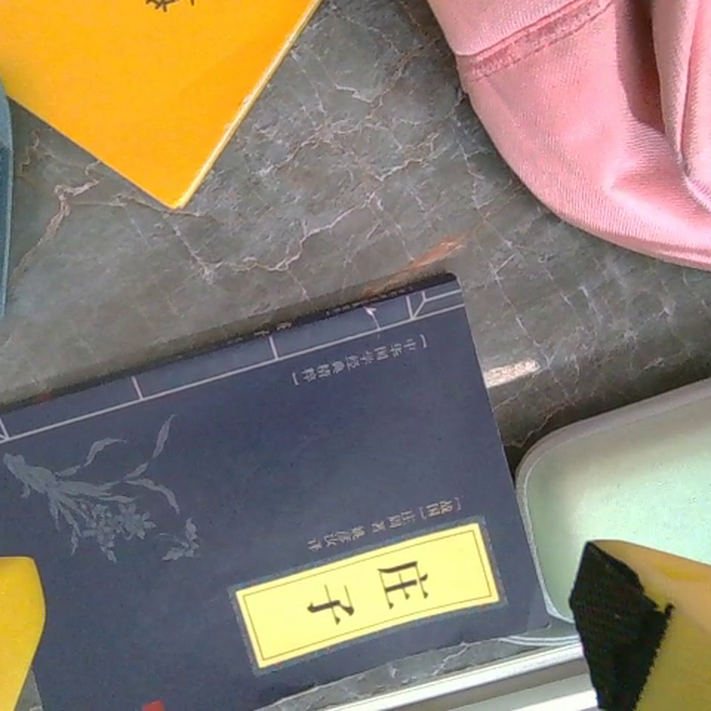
- Someone behind the camera has a finger on the orange book near [114, 74]. Should I tell them to slide it right or left to reach the navy book near [248, 504]? Return JSON.
- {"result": "right"}
- Sweeping your gaze from the left side of the picture, which of the orange book near [114, 74] or the navy book near [248, 504] would you notice earlier? Return JSON.
- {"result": "the orange book"}
- If you index the photo as a matrix with rows counted from the top, does the orange book near [114, 74] sit in an earlier row than the navy book near [248, 504]? Return JSON.
- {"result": "yes"}
